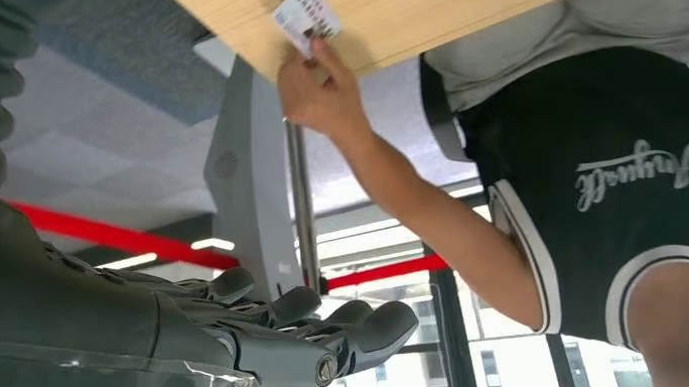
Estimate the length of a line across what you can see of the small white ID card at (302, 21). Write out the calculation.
Real span ≈ 5.5 cm
Edges: (286, 35), (324, 3)
Apparent span = √((324 - 286)² + (35 - 3)²) = 50 px
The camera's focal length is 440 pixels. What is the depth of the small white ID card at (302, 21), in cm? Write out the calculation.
Distance from the camera = focal length × real span / apparent span = 440 × 5.5 / 50 = 48.4 cm
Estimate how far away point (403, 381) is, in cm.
344.4
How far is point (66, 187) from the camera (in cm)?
285.3
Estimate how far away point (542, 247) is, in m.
0.603
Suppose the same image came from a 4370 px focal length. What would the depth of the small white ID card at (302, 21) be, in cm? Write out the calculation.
Distance from the camera = focal length × real span / apparent span = 4370 × 5.5 / 50 = 480.7 cm
